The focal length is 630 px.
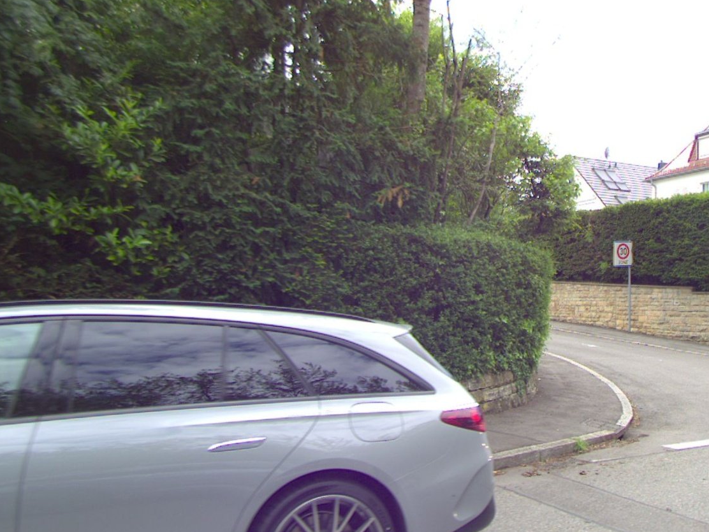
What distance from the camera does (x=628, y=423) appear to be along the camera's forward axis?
8150 millimetres

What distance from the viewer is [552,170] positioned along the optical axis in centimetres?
995

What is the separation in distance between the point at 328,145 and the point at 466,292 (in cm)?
248

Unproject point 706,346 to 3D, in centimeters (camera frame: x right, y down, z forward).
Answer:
(1058, 229, 1760)

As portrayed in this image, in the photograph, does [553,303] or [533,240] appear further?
[553,303]

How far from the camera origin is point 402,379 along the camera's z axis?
131 inches

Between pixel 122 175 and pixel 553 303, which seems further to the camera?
pixel 553 303

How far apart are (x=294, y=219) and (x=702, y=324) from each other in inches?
655

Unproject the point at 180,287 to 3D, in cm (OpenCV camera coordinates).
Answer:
(-164, 21, 629)

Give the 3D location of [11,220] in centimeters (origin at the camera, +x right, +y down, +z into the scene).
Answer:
(-287, -35, 580)

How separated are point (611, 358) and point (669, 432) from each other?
22.8 feet

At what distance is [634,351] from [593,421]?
871 cm

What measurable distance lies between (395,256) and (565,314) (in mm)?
18881

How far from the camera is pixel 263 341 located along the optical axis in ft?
9.86

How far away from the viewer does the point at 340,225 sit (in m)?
6.81

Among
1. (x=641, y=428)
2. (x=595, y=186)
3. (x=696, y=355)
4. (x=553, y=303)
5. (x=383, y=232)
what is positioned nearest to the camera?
(x=383, y=232)

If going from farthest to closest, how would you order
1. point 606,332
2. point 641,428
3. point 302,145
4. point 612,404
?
1. point 606,332
2. point 612,404
3. point 641,428
4. point 302,145

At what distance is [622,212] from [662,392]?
12.5 m

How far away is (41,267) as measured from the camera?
6135mm

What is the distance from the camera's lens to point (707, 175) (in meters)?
33.1

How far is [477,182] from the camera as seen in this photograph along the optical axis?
377 inches

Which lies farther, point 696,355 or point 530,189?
point 696,355

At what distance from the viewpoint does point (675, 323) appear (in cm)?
1944
